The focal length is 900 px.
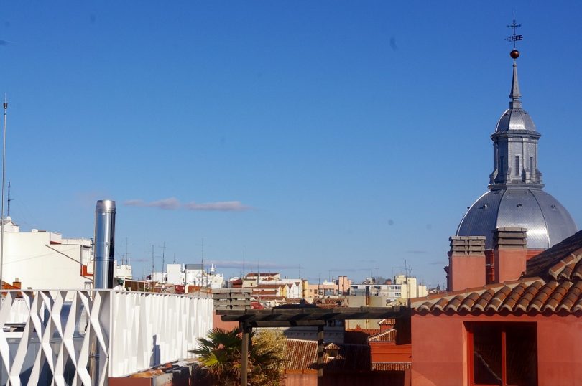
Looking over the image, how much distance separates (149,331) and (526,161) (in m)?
52.4

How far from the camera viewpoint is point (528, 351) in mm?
14883

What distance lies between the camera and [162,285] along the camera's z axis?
230ft

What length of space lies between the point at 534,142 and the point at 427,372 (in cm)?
6157

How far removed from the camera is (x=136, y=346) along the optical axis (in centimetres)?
2430

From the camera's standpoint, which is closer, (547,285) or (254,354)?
(547,285)

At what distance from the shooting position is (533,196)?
2756 inches

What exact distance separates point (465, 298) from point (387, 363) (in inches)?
958

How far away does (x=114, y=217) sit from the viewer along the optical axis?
26.7m

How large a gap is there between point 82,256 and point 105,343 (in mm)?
35405

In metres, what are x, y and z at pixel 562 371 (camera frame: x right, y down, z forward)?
(4.36, 2.86, 14.41)

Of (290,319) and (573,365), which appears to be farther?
(290,319)

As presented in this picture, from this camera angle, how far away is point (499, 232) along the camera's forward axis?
22609 mm

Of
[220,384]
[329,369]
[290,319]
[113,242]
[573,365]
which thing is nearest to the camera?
[573,365]

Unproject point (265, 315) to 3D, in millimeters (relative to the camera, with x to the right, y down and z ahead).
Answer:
(-519, 2494, 18297)

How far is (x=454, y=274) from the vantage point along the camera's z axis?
21.8m

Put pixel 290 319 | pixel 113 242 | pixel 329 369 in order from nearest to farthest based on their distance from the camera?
1. pixel 290 319
2. pixel 113 242
3. pixel 329 369

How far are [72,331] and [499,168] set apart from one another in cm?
5684

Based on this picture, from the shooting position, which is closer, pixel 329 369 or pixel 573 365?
pixel 573 365

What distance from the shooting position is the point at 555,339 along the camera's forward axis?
14.5m

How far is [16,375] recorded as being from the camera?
21547mm

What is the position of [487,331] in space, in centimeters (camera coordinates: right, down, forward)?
(334, 236, 1527)

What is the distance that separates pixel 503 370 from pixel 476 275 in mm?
6837
